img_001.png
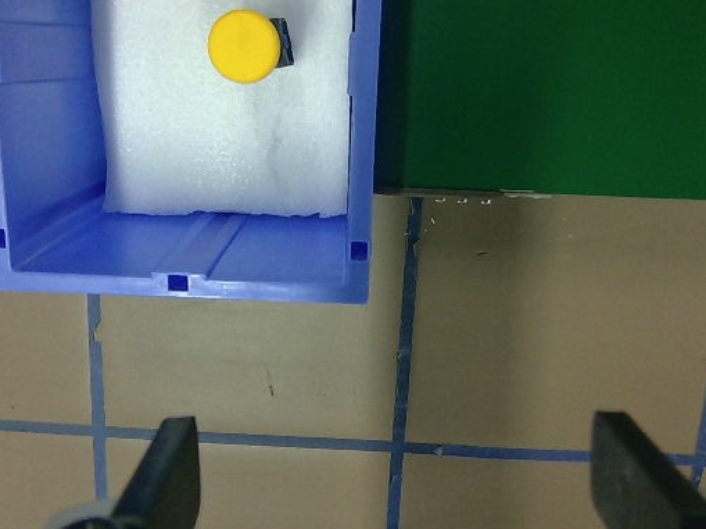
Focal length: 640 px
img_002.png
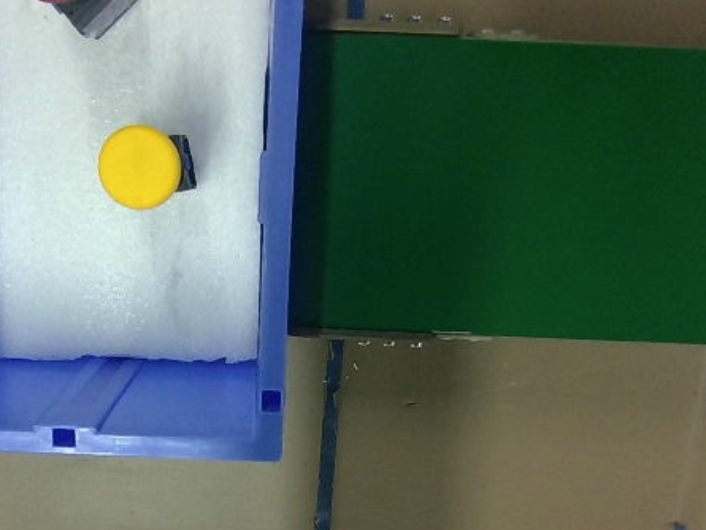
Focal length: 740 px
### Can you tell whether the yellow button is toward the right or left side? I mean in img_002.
left

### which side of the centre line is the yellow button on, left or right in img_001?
left

